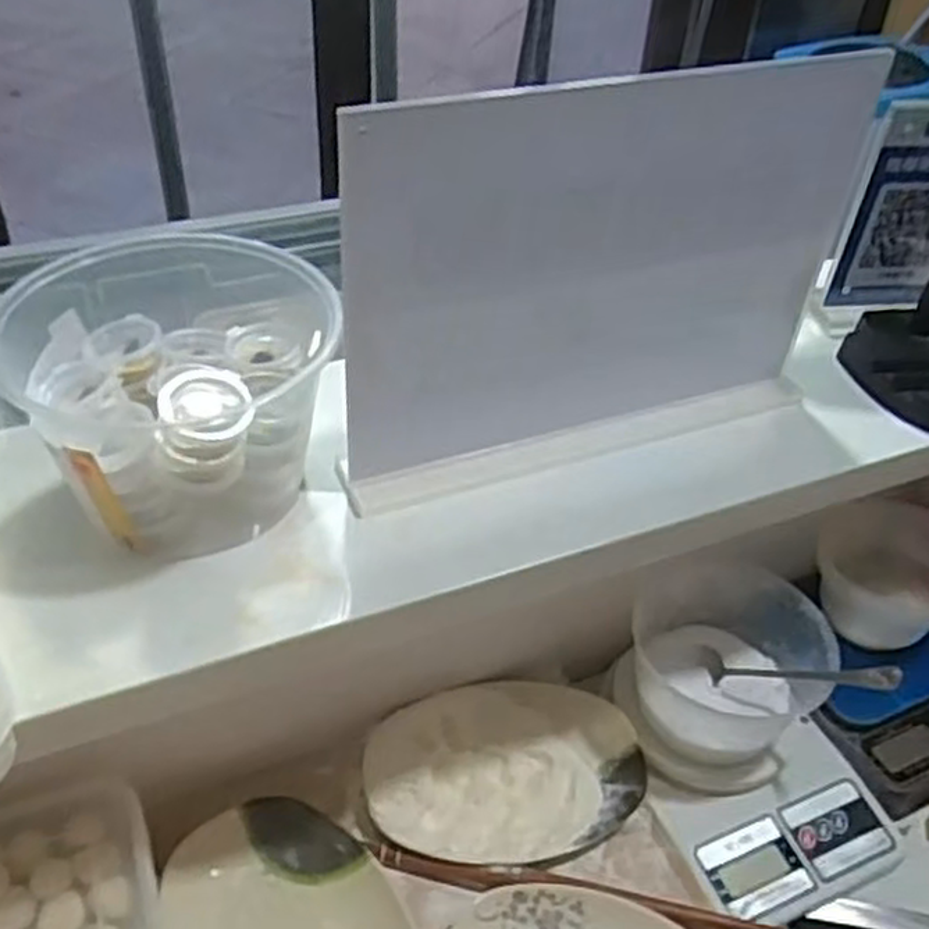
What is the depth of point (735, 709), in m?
0.672
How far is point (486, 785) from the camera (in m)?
0.671
